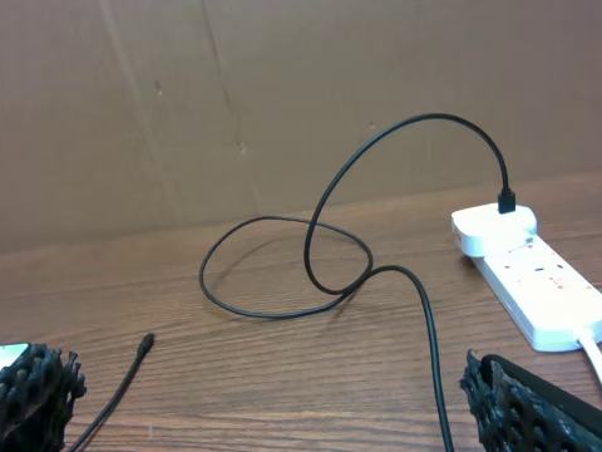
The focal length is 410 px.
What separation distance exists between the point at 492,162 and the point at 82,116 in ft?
2.033

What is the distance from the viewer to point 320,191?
63.1 centimetres

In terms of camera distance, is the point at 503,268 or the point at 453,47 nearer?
the point at 503,268

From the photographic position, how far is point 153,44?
22.00 inches

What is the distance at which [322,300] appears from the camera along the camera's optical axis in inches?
16.67

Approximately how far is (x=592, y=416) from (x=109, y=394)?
1.264 feet

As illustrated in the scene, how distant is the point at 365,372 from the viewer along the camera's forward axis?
1.080 feet

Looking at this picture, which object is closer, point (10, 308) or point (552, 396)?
point (552, 396)

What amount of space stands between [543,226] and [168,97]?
0.518 metres

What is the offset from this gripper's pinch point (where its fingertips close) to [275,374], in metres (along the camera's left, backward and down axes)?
(0.017, -0.249, 0.091)

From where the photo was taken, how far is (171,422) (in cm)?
31.9

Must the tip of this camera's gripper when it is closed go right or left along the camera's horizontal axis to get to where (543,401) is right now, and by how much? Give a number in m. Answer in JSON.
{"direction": "right", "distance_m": 0.049}

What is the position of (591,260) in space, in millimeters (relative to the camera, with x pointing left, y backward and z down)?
(-273, -396, 32)

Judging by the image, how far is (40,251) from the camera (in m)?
0.714

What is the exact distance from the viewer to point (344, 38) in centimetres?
53.0

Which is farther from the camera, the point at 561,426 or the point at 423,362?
the point at 423,362

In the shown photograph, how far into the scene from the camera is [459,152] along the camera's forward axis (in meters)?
0.580

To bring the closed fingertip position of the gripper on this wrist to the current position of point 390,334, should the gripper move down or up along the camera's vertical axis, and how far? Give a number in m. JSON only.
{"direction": "down", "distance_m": 0.061}

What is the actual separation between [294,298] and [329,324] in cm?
6.2

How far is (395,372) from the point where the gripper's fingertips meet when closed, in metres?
0.255

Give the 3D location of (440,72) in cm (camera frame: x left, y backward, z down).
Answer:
(-18.1, -53.7, -20.0)

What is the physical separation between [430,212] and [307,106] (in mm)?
223

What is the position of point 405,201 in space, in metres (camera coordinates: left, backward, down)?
(-0.150, -0.594, -0.035)

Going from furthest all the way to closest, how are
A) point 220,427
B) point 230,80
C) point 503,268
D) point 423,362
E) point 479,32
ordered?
point 230,80 > point 479,32 > point 503,268 > point 423,362 > point 220,427

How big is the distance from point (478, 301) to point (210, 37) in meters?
0.465

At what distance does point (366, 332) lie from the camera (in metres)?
0.369

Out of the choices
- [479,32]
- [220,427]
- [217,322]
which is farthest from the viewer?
[479,32]
